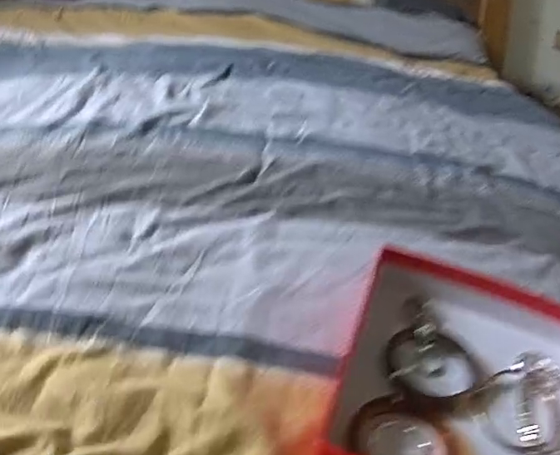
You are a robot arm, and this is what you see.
**Question:** Say whether point x=215, y=30 is located less than 350 cm from the camera that shot this. Reply YES or NO.
**Answer:** YES.

**Question:** Quick one: depth of point x=550, y=400?
**Answer:** 34.3 cm.

**Question:** Find the distance between point x=413, y=374 and the camera.
**Answer:** 35.1 cm.

**Question:** Tell me how far it is between point x=550, y=400 and point x=426, y=408.
**Answer:** 11.5 cm.

